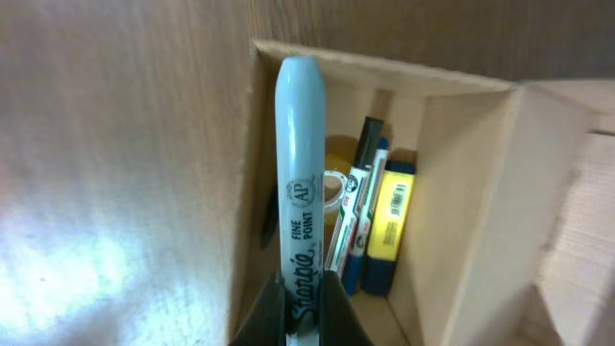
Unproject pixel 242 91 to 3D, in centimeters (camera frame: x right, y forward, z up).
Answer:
(-5.0, 24.9, 6.4)

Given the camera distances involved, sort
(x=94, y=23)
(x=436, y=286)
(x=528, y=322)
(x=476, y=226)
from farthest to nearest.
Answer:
(x=528, y=322) → (x=94, y=23) → (x=436, y=286) → (x=476, y=226)

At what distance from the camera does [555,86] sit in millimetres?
170

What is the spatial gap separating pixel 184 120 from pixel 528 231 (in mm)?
275

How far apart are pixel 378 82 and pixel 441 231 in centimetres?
11.2

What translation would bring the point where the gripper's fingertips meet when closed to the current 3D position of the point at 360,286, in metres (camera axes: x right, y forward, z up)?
(0.051, 0.188, -0.070)

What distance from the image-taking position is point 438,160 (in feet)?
0.75

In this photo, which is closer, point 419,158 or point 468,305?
point 468,305

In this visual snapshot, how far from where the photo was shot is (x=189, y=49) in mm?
240

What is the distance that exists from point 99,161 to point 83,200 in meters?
0.04

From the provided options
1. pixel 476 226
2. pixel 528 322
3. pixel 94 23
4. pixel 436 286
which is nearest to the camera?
pixel 476 226

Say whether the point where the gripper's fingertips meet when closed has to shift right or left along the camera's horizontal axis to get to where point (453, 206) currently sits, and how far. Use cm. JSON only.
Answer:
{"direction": "right", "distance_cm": 9.7}

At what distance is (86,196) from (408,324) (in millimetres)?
284

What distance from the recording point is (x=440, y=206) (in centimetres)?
21.8

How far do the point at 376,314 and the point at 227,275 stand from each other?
0.443ft

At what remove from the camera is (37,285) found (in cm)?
27.7

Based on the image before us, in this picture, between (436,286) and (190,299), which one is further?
(190,299)

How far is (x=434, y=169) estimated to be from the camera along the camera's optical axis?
0.23 m

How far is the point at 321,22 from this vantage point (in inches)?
9.47

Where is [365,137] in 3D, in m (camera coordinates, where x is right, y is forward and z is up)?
(0.046, 0.237, 0.026)

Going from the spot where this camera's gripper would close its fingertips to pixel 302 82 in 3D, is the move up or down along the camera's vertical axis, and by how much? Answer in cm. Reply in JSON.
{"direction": "up", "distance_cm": 5.6}

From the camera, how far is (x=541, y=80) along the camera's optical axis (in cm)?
25.9

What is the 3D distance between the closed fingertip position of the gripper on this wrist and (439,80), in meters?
0.13

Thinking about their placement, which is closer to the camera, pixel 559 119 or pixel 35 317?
pixel 559 119

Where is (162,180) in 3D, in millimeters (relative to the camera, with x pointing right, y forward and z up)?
(-119, 262, -7)

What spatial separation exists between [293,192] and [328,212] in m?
0.18

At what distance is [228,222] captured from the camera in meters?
0.27
